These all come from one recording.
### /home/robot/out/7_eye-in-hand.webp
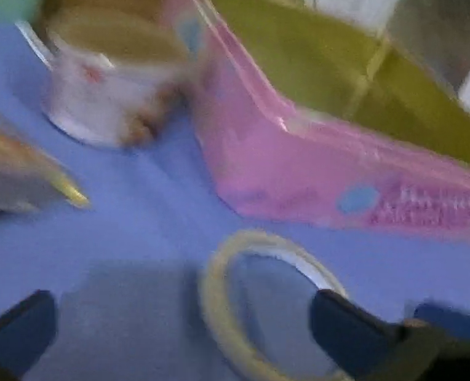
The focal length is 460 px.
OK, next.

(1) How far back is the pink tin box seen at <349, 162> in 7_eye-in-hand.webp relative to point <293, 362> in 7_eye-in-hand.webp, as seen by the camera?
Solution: Taking point <293, 362> in 7_eye-in-hand.webp as the reference, the pink tin box seen at <349, 162> in 7_eye-in-hand.webp is farther away by 0.04 m.
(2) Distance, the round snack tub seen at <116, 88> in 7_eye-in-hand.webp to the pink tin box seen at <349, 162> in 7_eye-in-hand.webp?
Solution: The segment joining the round snack tub seen at <116, 88> in 7_eye-in-hand.webp and the pink tin box seen at <349, 162> in 7_eye-in-hand.webp has a length of 0.13 m.
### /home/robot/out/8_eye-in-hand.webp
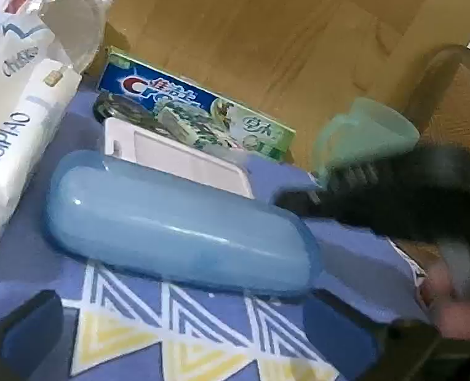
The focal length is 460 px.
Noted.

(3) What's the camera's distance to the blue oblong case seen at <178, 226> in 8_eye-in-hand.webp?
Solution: The distance between the lens and the blue oblong case seen at <178, 226> in 8_eye-in-hand.webp is 0.20 m.
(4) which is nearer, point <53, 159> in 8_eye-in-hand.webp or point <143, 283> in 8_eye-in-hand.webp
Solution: Comparing how far point <53, 159> in 8_eye-in-hand.webp and point <143, 283> in 8_eye-in-hand.webp are from the camera, the nearer is point <143, 283> in 8_eye-in-hand.webp.
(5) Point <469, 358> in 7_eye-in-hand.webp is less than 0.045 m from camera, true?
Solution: nope
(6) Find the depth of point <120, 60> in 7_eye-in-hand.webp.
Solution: From the look of it, point <120, 60> in 7_eye-in-hand.webp is 0.23 m from the camera.
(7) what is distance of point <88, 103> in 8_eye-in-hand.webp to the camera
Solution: The depth of point <88, 103> in 8_eye-in-hand.webp is 0.33 m.
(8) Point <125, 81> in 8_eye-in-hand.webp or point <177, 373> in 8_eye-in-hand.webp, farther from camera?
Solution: Given point <125, 81> in 8_eye-in-hand.webp and point <177, 373> in 8_eye-in-hand.webp, the farther one from the lens is point <125, 81> in 8_eye-in-hand.webp.
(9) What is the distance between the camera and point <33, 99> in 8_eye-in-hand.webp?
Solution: The depth of point <33, 99> in 8_eye-in-hand.webp is 0.18 m.
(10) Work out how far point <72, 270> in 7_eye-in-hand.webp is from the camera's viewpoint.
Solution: The distance from the camera to point <72, 270> in 7_eye-in-hand.webp is 0.19 m.
